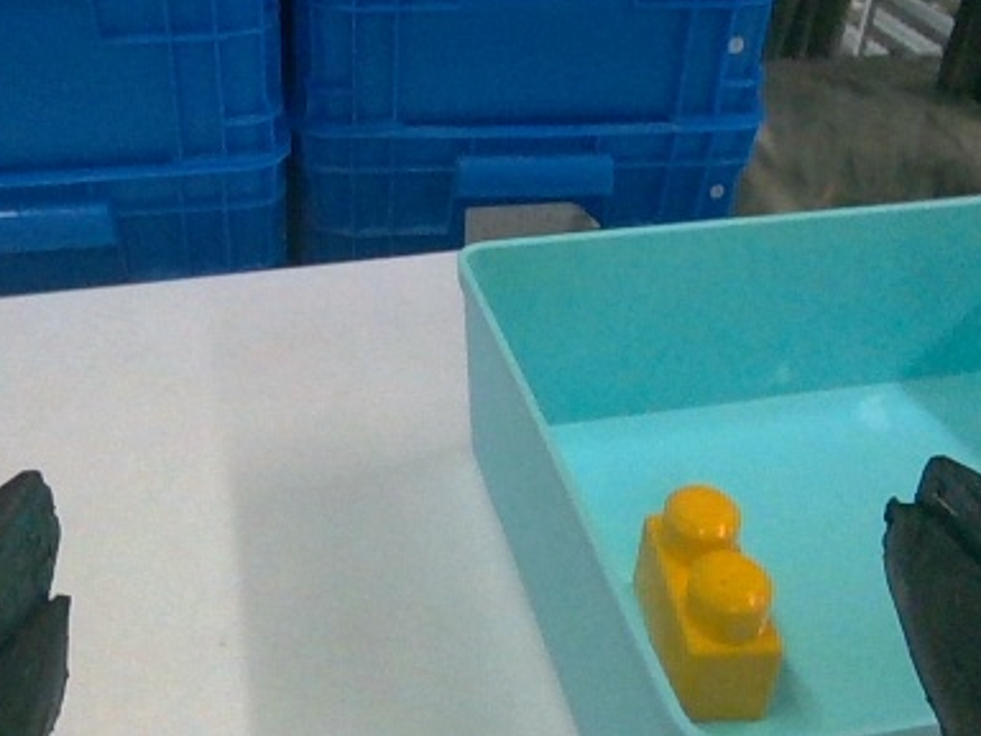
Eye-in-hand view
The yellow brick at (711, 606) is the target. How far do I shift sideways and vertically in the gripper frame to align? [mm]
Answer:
Go 92 mm to the right and 193 mm down.
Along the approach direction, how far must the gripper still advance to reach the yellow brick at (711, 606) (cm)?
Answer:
14.9 cm from the fingertips.
